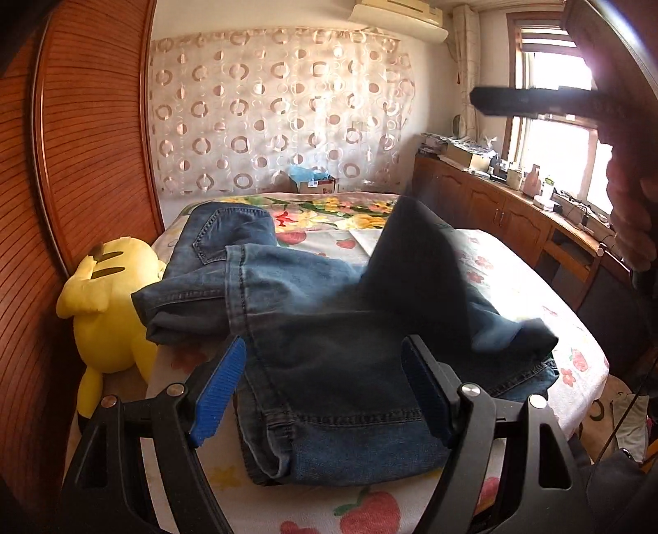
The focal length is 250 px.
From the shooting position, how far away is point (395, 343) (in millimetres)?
206

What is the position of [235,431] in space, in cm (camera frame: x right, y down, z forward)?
(-7.3, 12.8, 17.3)

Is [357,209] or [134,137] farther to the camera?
[357,209]

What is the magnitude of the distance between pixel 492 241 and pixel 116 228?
114.3 centimetres

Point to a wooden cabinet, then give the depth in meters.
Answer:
(514, 213), 1.173 meters

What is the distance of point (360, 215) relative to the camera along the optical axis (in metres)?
1.21

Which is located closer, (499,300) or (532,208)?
(499,300)

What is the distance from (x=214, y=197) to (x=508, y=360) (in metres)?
2.12

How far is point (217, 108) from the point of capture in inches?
58.16

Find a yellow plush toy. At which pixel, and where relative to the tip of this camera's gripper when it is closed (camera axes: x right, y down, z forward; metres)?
(107, 304), offset (-0.384, 0.015, 0.199)

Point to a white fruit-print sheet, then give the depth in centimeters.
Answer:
(493, 263), 41.1 centimeters

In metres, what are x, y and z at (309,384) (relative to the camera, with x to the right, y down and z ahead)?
(-0.010, 0.079, 0.175)

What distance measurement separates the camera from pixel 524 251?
1129mm

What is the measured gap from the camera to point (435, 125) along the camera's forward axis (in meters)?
1.88

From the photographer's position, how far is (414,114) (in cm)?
180.1

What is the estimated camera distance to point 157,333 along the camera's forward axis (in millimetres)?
197

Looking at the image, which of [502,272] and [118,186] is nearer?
[502,272]

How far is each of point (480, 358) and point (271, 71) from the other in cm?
208.0

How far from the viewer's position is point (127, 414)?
5.6 centimetres

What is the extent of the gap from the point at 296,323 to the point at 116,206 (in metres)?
0.89
